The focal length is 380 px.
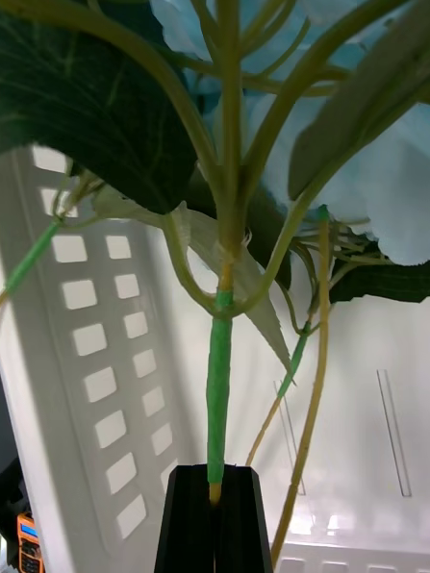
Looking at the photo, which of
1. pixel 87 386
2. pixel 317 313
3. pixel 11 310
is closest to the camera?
pixel 11 310

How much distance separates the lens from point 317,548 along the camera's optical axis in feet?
0.755

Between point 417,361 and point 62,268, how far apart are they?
195 millimetres

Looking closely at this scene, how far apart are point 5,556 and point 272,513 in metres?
1.487

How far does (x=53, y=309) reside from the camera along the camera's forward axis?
18.5 centimetres

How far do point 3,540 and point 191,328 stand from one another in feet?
4.882

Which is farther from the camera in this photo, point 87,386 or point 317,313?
point 317,313

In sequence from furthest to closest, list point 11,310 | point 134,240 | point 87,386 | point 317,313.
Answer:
point 134,240
point 317,313
point 87,386
point 11,310

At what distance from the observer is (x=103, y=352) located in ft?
0.683

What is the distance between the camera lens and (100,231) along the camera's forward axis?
0.731 feet

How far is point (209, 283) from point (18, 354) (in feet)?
0.390

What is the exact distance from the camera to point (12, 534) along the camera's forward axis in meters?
1.244

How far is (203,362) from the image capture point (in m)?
0.250

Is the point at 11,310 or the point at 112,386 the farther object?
the point at 112,386

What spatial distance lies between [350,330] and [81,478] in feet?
0.528

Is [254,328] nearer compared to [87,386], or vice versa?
[87,386]

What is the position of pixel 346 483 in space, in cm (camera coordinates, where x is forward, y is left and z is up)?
(22.2, -7.9, -11.8)

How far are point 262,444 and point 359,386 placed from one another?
0.073m

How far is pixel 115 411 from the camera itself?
0.208 meters

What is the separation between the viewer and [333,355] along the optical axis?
8.62 inches

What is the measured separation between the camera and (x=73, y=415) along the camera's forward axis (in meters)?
0.184

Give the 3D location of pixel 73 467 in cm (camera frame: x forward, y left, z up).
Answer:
(17.8, 6.7, -8.7)

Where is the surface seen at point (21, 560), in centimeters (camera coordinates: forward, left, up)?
(123.7, 64.2, -91.4)
